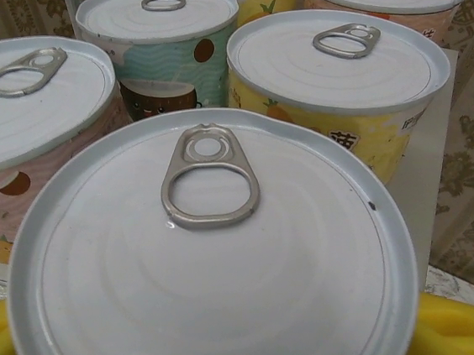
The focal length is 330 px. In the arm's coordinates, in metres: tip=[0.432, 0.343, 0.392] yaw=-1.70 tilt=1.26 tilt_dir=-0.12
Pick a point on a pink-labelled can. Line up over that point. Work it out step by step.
Pink-labelled can: at (26, 101)
Spot straight below the gripper: (215, 296)
Error right in the picture ≈ -0.056 m
Error up in the picture ≈ 0.045 m
Picture right, in the arm's axes = (cos(yaw), sin(yaw)) = (cos(-1.70), sin(-1.70)) = (-0.129, -0.992)
Picture up, in the arm's axes = (-sin(yaw), cos(yaw)) = (0.992, -0.129)
Move = error right · picture right + error up · picture up = -0.056 · (-0.129, -0.992) + 0.045 · (0.992, -0.129) = (0.052, 0.050) m
Goal = tip + move = (0.432, 0.343) + (0.052, 0.050) = (0.484, 0.393) m
Distance to move = √(0.052² + 0.050²) = 0.072 m
Lined up to begin with (within 0.02 m)? 0.072 ≥ 0.02, so no
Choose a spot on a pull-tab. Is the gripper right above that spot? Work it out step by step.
Pull-tab: at (186, 159)
Spot straight below the gripper: (215, 296)
Error right in the picture ≈ -0.005 m
Error up in the picture ≈ 0.015 m
Picture right, in the arm's axes = (cos(yaw), sin(yaw)) = (cos(-1.70), sin(-1.70)) = (-0.129, -0.992)
Picture up, in the arm's axes = (-sin(yaw), cos(yaw)) = (0.992, -0.129)
Move = error right · picture right + error up · picture up = -0.005 · (-0.129, -0.992) + 0.015 · (0.992, -0.129) = (0.016, 0.003) m
Goal = tip + move = (0.432, 0.343) + (0.016, 0.003) = (0.448, 0.346) m
Distance to move = √(0.016² + 0.003²) = 0.016 m
Lined up (within 0.02 m)? 0.016 < 0.02, so yes
